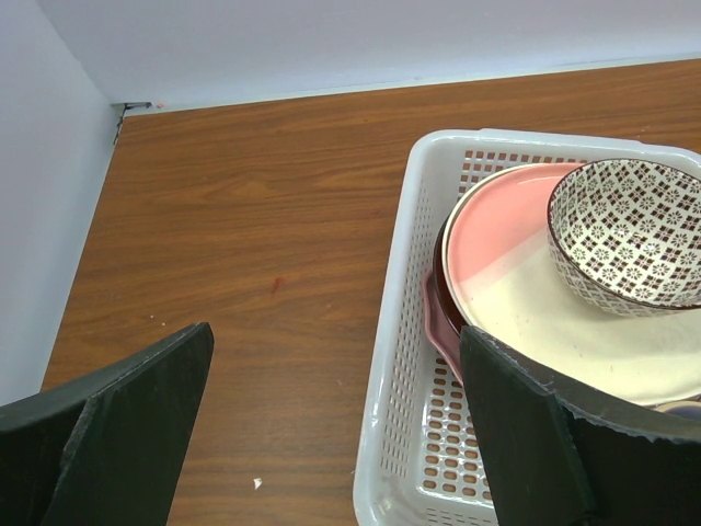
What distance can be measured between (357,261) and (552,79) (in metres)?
0.39

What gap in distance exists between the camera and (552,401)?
83 millimetres

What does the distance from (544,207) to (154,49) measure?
53.0 centimetres

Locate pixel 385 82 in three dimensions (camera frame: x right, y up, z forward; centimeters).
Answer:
(3.9, 26.1, 60.4)

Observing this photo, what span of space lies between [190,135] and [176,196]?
10.7cm

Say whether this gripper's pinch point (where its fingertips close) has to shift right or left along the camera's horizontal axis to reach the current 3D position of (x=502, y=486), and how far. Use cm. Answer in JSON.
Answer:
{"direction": "right", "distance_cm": 4.5}

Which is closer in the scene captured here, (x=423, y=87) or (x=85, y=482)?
(x=85, y=482)

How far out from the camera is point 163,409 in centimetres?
11.1

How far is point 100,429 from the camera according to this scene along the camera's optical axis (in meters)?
0.08

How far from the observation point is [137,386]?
98 millimetres

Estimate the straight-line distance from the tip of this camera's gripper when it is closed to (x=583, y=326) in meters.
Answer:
0.22

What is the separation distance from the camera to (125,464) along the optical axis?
93 mm

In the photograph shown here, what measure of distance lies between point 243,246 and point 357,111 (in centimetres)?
24.6

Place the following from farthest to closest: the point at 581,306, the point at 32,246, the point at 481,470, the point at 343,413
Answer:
the point at 32,246 > the point at 343,413 > the point at 481,470 > the point at 581,306

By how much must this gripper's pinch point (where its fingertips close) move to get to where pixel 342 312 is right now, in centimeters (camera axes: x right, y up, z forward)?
(-0.7, -2.2, 28.3)

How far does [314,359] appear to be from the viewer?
40.9 cm

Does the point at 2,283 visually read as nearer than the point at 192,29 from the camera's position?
Yes

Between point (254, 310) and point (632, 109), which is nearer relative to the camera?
point (254, 310)

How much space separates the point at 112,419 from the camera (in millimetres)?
88

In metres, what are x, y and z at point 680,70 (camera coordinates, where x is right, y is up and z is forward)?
(0.435, 0.264, 0.569)

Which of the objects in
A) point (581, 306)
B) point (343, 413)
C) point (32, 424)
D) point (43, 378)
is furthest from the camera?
point (43, 378)

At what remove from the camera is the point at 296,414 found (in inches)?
15.15

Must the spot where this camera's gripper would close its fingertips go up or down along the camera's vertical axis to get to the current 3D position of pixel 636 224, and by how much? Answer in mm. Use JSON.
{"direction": "up", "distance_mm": 55}

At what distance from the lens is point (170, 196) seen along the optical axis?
0.53 meters

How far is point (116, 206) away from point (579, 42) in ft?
2.15

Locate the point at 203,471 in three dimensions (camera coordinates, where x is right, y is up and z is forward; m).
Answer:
(-0.134, -0.178, 0.367)

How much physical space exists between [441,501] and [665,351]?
19.7 cm
